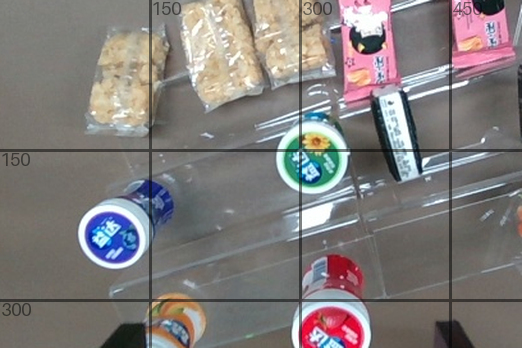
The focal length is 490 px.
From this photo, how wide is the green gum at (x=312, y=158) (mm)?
57
